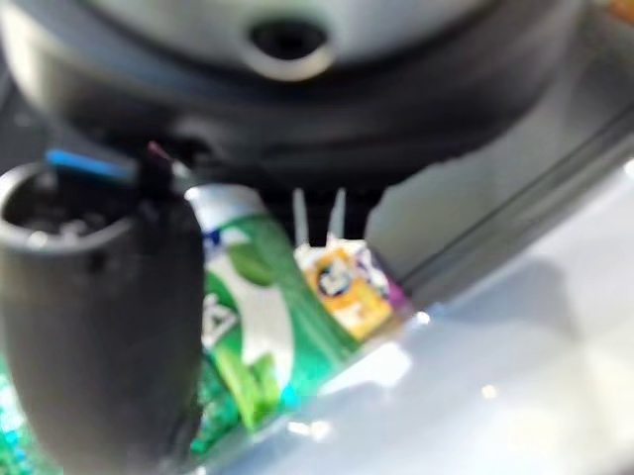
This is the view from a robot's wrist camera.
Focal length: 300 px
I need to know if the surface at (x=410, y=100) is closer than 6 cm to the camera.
Yes.

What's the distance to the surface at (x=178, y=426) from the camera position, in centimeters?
About 6.9 cm.

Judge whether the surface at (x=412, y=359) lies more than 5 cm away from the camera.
Yes.

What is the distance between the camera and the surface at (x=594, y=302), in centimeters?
About 5.3 cm.

